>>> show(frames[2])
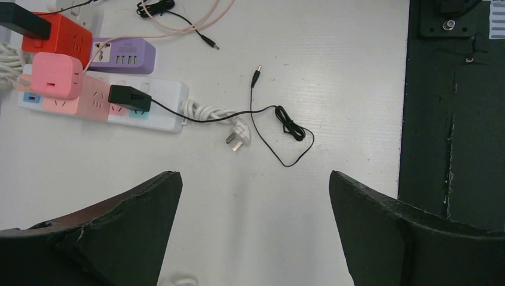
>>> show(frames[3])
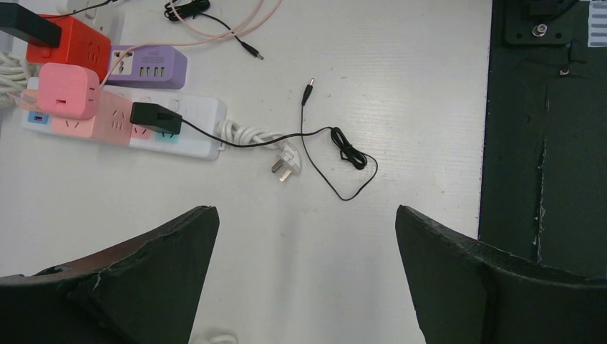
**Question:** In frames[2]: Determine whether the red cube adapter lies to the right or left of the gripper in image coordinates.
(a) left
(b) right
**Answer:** a

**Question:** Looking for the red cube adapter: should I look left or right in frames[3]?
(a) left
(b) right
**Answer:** a

